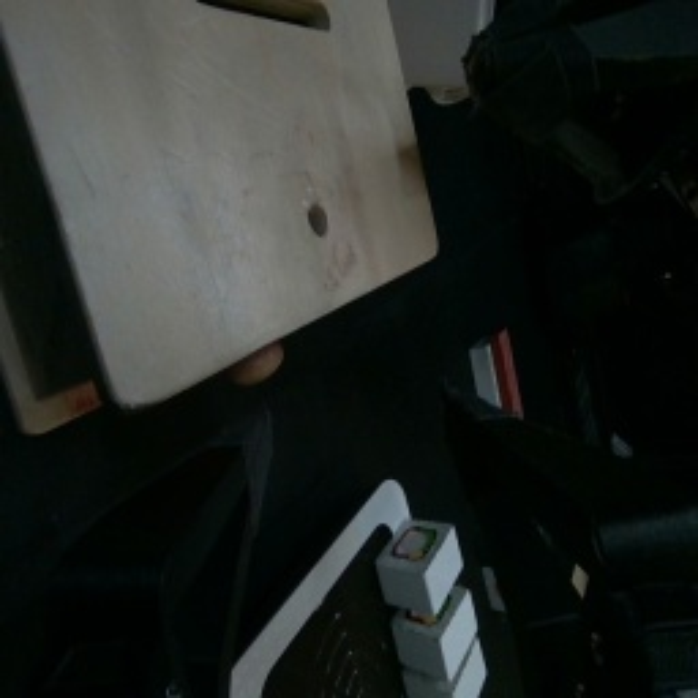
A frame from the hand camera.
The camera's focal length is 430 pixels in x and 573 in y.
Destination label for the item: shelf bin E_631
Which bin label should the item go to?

The item should go to shelf bin E_631.

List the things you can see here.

Pale wooden board, white blocks, dark panel with a white edge, red and white object, black gripper fingers

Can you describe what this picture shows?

In a dim, dark scene, a pale wooden piece with a slot and a hole sits above a dark panel with a white rim and a row of white blocks.

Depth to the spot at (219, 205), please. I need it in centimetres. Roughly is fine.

approx. 11 centimetres

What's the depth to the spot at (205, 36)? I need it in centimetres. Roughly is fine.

approx. 12 centimetres

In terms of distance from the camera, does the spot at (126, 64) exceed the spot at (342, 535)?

no

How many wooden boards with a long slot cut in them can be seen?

Just one

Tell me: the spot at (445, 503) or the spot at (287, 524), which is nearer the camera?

the spot at (287, 524)

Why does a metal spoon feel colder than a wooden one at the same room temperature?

Metal conducts heat away from your hand faster than wood does.

